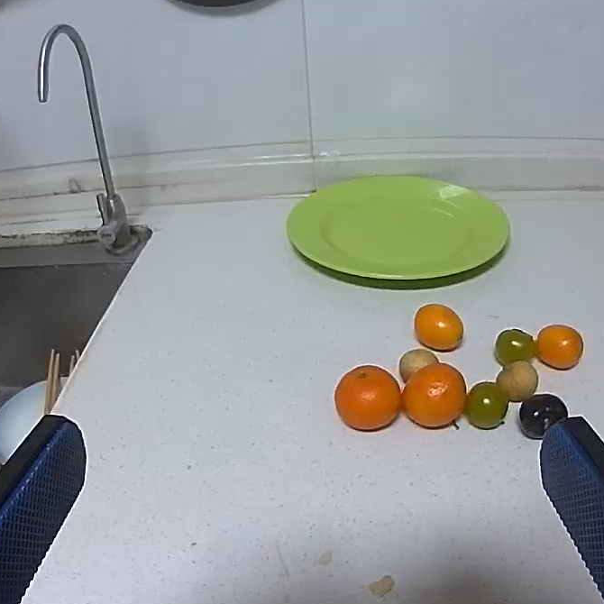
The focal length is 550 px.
Question: The dark round fruit at (542, 409) doesn't move, so does the green plate at (376, 226) have to travel farther from the camera or closer to the camera to get to it?
Answer: closer

Question: Is the orange at (366, 398) positioned nearer to the camera than the green plate at (376, 226), or farther away from it? Answer with closer or farther.
Answer: closer

Question: In the wrist camera image, does the dark round fruit at (542, 409) need to be moved right or left to be at the green plate at (376, 226)?
Answer: left

Question: For the orange at (366, 398) to end up at the dark round fruit at (542, 409), does it shift right or left?
Answer: right

Question: Is the orange at (366, 398) narrow enough for the robot's fingers, which open to 0.7 inches?
Answer: Nope

Question: To get the green plate at (376, 226) to the orange at (366, 398), which way does it have to go in the frame: down or up?
Answer: down

Question: Considering only the vertical axis of the image, is the dark round fruit at (542, 409) down or up from the green plate at (376, 226)?
Answer: down

